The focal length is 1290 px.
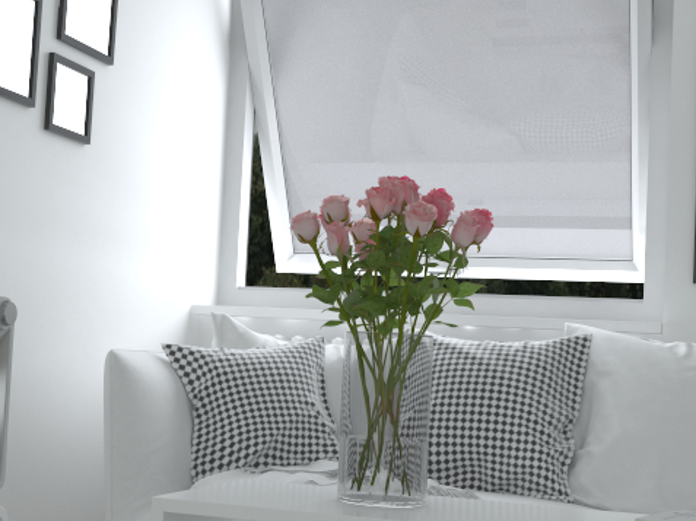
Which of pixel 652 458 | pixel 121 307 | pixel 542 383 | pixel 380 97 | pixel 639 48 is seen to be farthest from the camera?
pixel 380 97

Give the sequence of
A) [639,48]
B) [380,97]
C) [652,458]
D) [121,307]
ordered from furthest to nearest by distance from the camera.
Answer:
1. [380,97]
2. [639,48]
3. [121,307]
4. [652,458]

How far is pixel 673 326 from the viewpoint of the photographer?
373cm

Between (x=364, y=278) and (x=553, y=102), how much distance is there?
1869 millimetres

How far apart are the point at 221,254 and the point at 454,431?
1276 millimetres

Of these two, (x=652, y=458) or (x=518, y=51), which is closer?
(x=652, y=458)

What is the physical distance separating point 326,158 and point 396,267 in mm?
2206

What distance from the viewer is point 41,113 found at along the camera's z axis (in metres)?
3.16

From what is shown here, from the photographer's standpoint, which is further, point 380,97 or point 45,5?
point 380,97

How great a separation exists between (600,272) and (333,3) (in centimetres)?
124

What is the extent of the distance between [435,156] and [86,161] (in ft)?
4.45

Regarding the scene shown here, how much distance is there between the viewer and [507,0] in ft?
13.3

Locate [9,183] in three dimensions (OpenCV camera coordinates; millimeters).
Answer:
(-801, -183, 3019)

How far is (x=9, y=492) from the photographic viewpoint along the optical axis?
305 centimetres

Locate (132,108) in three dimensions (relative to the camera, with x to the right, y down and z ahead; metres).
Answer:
(-0.61, -0.43, 3.64)

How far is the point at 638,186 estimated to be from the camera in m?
4.15

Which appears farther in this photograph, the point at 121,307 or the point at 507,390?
the point at 121,307

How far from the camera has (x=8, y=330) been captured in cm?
230

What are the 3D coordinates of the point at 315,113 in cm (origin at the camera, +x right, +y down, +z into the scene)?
(-11, -50, 437)

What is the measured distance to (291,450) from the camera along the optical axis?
10.8ft

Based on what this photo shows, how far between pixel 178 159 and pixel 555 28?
4.02 feet

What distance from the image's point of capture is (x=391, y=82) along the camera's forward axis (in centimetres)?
426

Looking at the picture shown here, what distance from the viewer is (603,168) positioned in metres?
4.19
